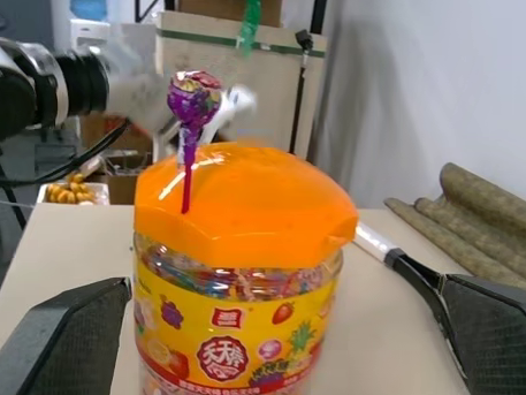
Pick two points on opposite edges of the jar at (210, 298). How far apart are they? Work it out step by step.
Real span: about 12.7 cm
Edge pixels: (135, 278), (325, 329)
Span in the image = sqrt((325 - 135)^2 + (329 - 278)^2) = 197 px
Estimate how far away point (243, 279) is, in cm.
25.3
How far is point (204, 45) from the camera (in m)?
1.088
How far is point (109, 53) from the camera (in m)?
0.404
